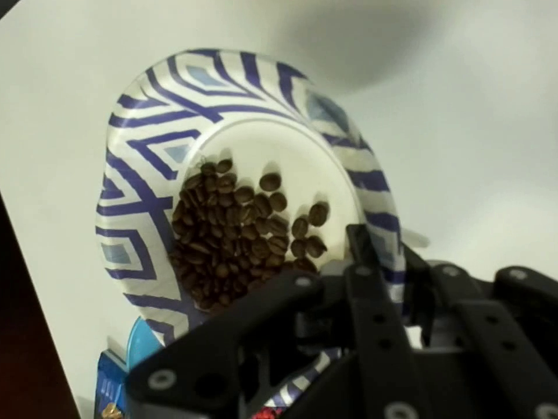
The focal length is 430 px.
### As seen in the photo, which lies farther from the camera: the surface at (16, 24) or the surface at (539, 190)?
the surface at (16, 24)

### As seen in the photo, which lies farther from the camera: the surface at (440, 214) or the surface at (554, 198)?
the surface at (440, 214)

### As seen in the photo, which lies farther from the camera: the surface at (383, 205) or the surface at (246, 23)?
the surface at (246, 23)

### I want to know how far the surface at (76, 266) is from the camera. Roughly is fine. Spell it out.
nineteen inches

